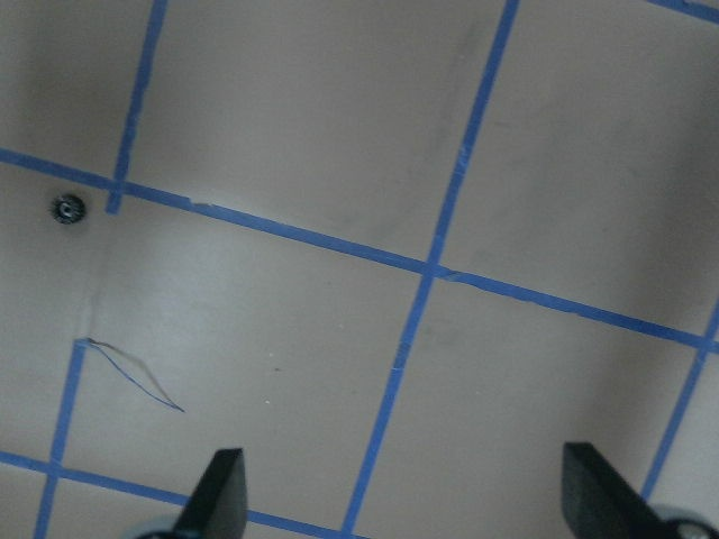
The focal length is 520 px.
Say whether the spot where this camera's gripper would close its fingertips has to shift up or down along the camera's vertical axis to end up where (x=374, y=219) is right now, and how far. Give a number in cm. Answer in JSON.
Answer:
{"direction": "up", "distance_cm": 9.6}

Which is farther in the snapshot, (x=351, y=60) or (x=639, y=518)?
(x=351, y=60)

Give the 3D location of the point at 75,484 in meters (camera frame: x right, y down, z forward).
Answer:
(-0.236, 0.177, 0.428)

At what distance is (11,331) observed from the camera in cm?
40.6

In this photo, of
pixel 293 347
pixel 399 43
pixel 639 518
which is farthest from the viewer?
pixel 293 347

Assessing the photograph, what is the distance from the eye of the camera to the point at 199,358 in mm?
415

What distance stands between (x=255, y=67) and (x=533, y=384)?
0.329 metres

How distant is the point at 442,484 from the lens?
1.445 ft

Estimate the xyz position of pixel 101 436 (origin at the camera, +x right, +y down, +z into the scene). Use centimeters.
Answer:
(-21.1, 13.5, 42.3)

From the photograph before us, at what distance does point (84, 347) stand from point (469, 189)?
325 millimetres

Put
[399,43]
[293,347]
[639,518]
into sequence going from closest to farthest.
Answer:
[639,518]
[399,43]
[293,347]

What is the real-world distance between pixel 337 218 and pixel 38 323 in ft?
0.811

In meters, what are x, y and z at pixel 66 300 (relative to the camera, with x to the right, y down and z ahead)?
(-0.228, 0.024, 0.404)

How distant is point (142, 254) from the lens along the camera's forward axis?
400 millimetres

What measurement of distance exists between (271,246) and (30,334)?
20.1cm

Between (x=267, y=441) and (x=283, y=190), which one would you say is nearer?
(x=283, y=190)

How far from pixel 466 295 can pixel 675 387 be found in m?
0.196

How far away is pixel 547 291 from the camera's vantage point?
41.7 centimetres

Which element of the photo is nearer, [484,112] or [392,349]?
[484,112]

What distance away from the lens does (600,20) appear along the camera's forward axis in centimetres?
38.5

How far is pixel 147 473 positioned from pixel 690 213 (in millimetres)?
485

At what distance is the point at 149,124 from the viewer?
0.385 meters

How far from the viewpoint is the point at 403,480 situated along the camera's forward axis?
1.439 ft

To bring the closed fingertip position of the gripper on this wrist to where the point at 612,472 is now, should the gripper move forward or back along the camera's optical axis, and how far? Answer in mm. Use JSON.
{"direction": "back", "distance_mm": 33}

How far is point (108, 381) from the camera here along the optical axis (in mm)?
416

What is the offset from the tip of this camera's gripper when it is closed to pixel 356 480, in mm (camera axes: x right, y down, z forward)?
(-16, 119, 277)

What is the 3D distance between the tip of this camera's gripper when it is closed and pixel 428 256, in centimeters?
26.1
